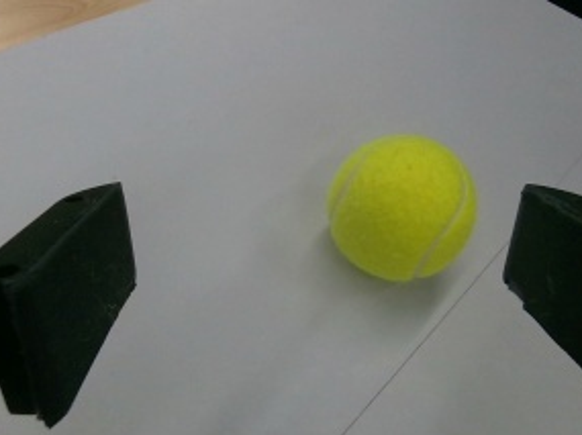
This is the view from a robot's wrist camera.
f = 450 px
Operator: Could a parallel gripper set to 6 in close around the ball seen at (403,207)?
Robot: yes
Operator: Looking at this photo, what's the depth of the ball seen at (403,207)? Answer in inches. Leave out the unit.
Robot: 6.9
